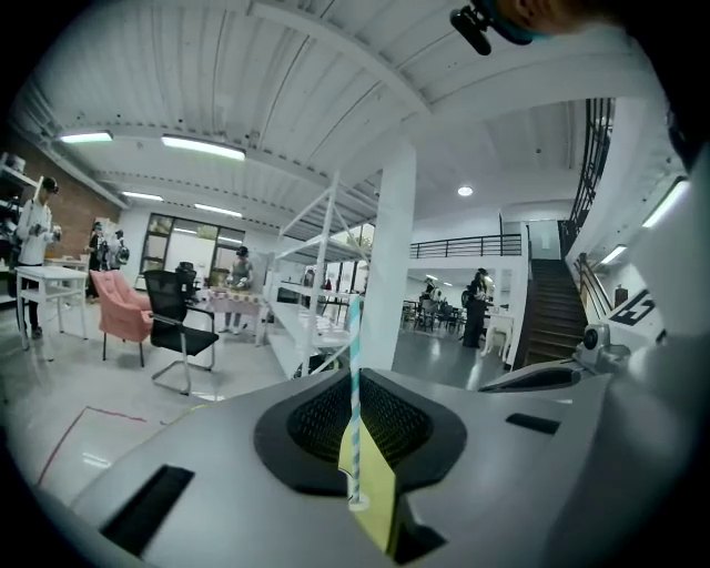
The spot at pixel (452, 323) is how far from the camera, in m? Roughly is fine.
It's about 5.08 metres away.
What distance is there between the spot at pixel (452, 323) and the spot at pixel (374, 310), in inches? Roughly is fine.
I get 198 inches.
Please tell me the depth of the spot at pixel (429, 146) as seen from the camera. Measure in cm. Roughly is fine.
That's 344 centimetres.
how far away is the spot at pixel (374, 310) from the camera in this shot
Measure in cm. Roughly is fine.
Maybe 132 centimetres.
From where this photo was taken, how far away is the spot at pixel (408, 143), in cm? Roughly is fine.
135 centimetres.
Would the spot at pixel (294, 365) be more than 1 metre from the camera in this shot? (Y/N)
Y
